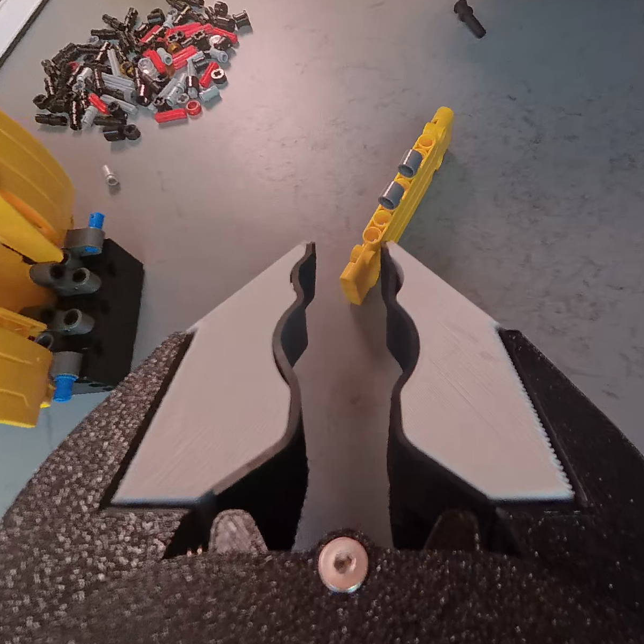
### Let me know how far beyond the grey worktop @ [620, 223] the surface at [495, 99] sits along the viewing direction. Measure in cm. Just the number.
3.1

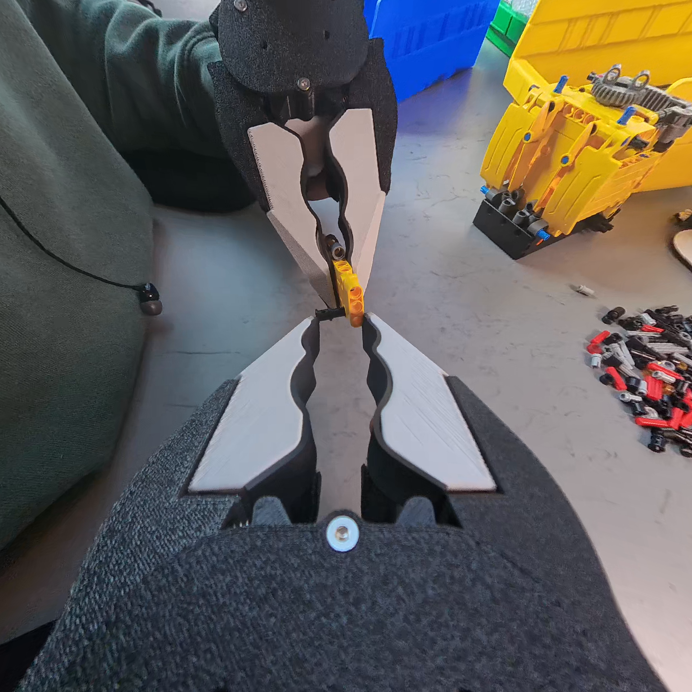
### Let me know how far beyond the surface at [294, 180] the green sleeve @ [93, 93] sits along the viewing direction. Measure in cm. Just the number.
9.7

